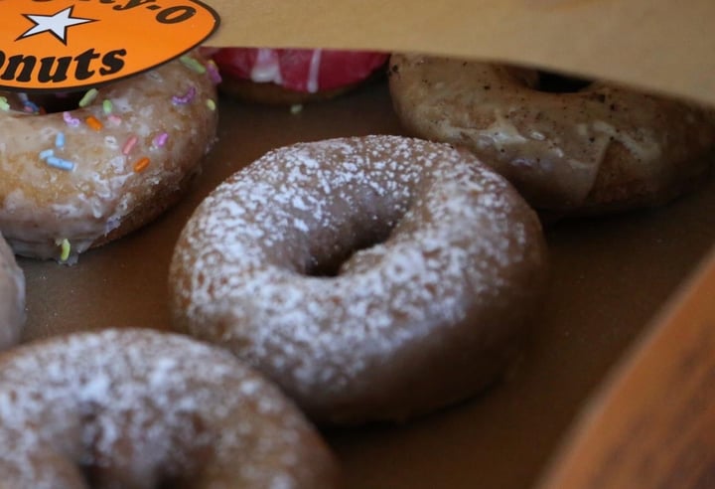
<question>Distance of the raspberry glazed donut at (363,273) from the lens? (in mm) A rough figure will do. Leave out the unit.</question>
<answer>306</answer>
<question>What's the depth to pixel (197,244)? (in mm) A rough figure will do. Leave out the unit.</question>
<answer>321</answer>
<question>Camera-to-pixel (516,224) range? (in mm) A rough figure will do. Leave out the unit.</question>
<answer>315</answer>
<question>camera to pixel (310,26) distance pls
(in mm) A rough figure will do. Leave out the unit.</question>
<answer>323</answer>
